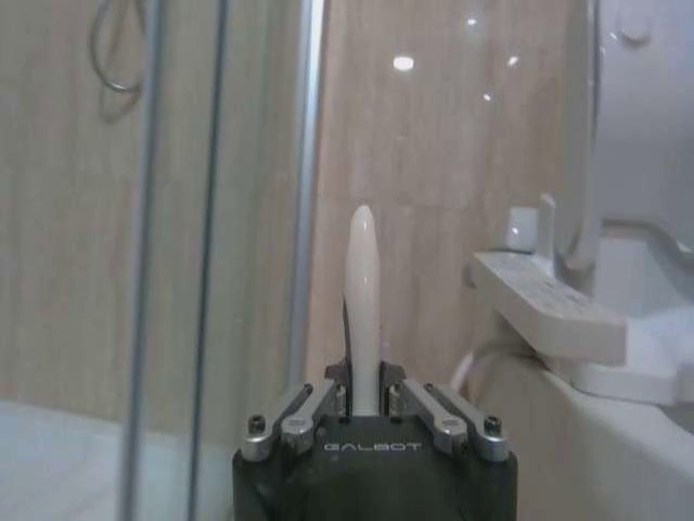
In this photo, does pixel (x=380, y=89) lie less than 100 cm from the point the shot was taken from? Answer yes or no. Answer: Yes.
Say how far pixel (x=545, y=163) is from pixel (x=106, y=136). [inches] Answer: 33.7
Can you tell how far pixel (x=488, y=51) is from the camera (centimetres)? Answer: 65.4
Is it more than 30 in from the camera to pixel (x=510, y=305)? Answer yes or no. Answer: No.
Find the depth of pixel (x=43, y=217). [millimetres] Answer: 728
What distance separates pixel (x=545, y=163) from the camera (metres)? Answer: 0.628
